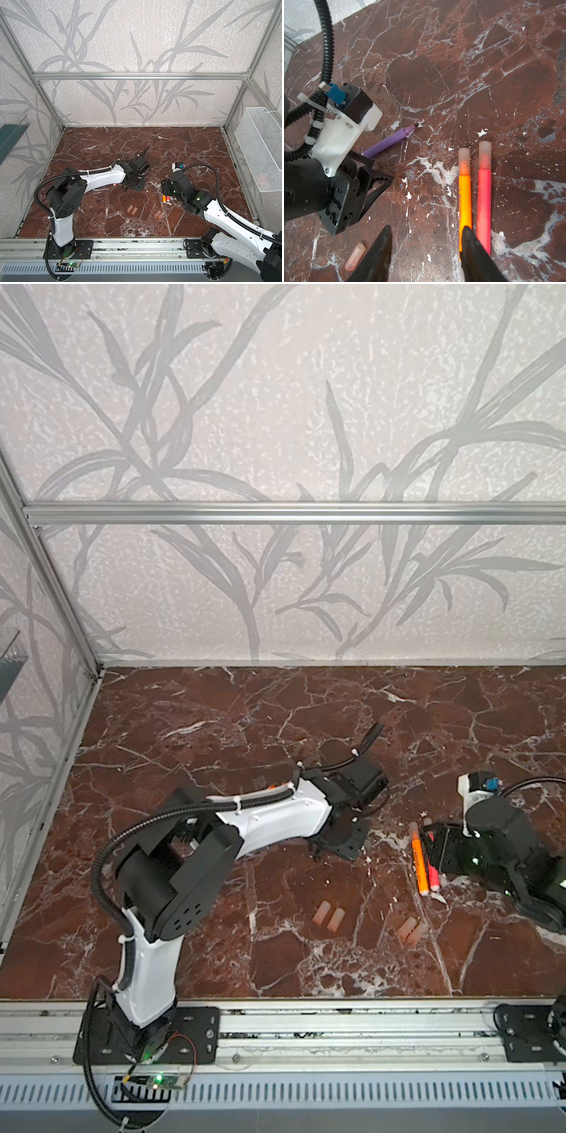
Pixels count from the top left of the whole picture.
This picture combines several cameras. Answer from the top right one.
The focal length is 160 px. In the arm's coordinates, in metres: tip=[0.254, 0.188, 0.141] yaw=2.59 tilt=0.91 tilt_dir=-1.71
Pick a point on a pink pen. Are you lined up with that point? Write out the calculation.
Pink pen: at (484, 195)
Where the gripper would land if lowered vertically: (466, 217)
Gap right in the image: about 0.024 m
Gap up in the image: about 0.023 m
Image right, in the arm's axes = (cos(yaw), sin(yaw)) = (cos(2.59), sin(2.59)) = (-0.852, 0.524)
Image up, in the arm's axes = (-sin(yaw), cos(yaw)) = (-0.524, -0.852)
Move = gap right * image right + gap up * image up = 0.024 * (-0.852, 0.524) + 0.023 * (-0.524, -0.852) = (-0.033, -0.007) m
Target = tip + move = (0.254, 0.188) + (-0.033, -0.007) = (0.221, 0.181) m
Length of the move = sqrt((-0.033)^2 + (-0.007)^2) = 0.034 m
Lined up (within 0.02 m)? 0.034 >= 0.02, so no
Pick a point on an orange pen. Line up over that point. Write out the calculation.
Orange pen: at (464, 195)
Where the gripper would land if lowered vertically: (466, 217)
Gap right in the image: about 0.001 m
Gap up in the image: about 0.024 m
Image right, in the arm's axes = (cos(yaw), sin(yaw)) = (cos(2.59), sin(2.59)) = (-0.852, 0.524)
Image up, in the arm's axes = (-sin(yaw), cos(yaw)) = (-0.524, -0.852)
Move = gap right * image right + gap up * image up = 0.001 * (-0.852, 0.524) + 0.024 * (-0.524, -0.852) = (-0.013, -0.020) m
Target = tip + move = (0.254, 0.188) + (-0.013, -0.020) = (0.241, 0.168) m
Length of the move = sqrt((-0.013)^2 + (-0.020)^2) = 0.024 m
Lined up before moving (within 0.02 m)? 0.024 >= 0.02, so no
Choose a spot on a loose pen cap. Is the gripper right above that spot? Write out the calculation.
Loose pen cap: at (354, 256)
Where the gripper would land if lowered vertically: (466, 217)
Gap right in the image: about -0.180 m
Gap up in the image: about -0.059 m
Image right, in the arm's axes = (cos(yaw), sin(yaw)) = (cos(2.59), sin(2.59)) = (-0.852, 0.524)
Image up, in the arm's axes = (-sin(yaw), cos(yaw)) = (-0.524, -0.852)
Move = gap right * image right + gap up * image up = -0.180 * (-0.852, 0.524) + (-0.059) * (-0.524, -0.852) = (0.184, -0.044) m
Target = tip + move = (0.254, 0.188) + (0.184, -0.044) = (0.438, 0.144) m
Length of the move = sqrt(0.184^2 + (-0.044)^2) = 0.189 m
Lined up (within 0.02 m)? 0.189 >= 0.02, so no
